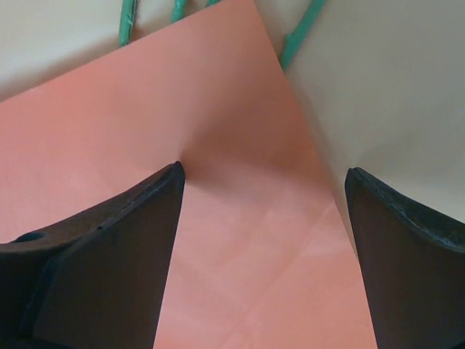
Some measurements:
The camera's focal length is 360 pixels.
the stem seen at x=295, y=38 left-right offset from the jaws = right 12 millimetres
distance, fingertips to the orange paper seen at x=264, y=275 = 61 millimetres
forward end effector travel left to the stem seen at x=295, y=38 = 33 millimetres
